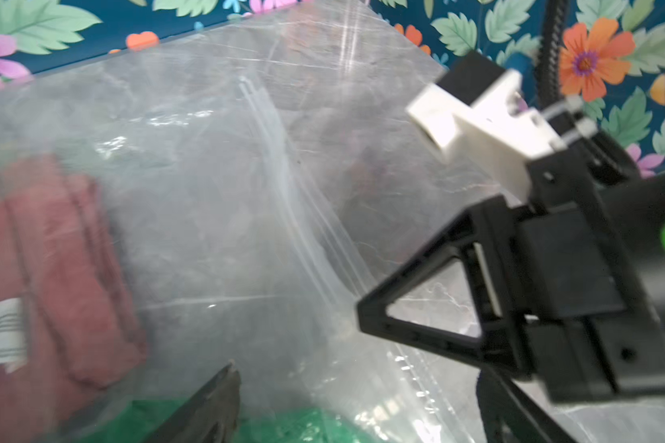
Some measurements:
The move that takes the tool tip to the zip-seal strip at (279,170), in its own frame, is 8.1 cm to the left, 1.7 cm up and 18.5 cm forward.
